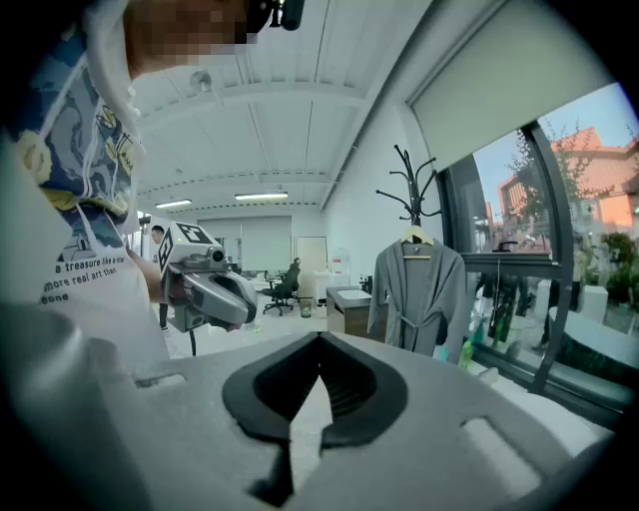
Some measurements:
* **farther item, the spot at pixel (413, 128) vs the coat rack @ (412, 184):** spot at pixel (413, 128)
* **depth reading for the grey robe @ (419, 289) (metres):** 0.63
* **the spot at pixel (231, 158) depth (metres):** 2.25
